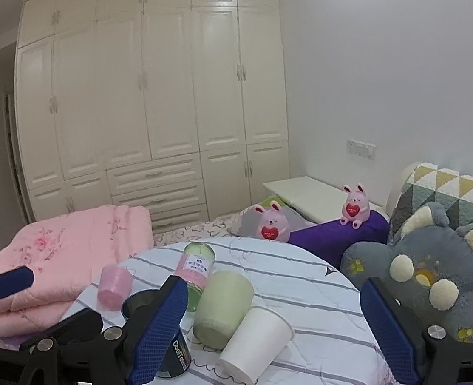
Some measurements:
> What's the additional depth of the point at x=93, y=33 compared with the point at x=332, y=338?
50.5 inches
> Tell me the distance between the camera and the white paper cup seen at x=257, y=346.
10.6 inches
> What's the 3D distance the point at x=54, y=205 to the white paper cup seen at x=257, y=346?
88.1 inches
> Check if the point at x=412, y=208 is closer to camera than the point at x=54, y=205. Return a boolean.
true
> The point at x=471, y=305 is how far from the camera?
16.9 inches
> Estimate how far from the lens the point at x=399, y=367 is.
2.5 inches
